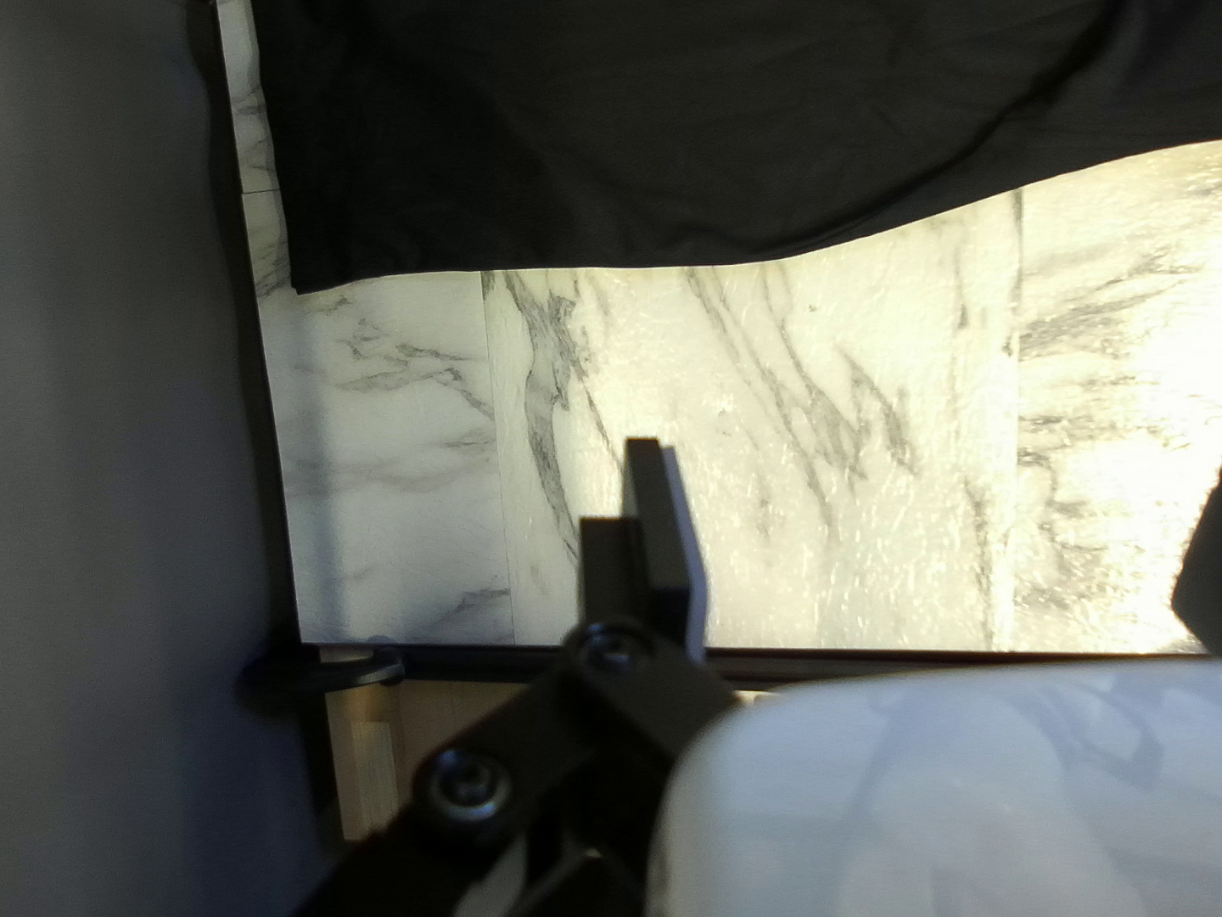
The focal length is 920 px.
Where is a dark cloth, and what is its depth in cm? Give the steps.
Pixel: (517, 132)
Opposite edges: (275, 145), (1176, 145)
Apparent size = 1176 - 275 = 901 px
Physical size: about 50.7 cm
Depth = focal length * physical size / apparent size = 920 * 50.7 / 901 = 51.8 cm
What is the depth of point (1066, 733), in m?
0.072
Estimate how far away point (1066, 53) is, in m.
0.472
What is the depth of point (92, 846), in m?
0.502
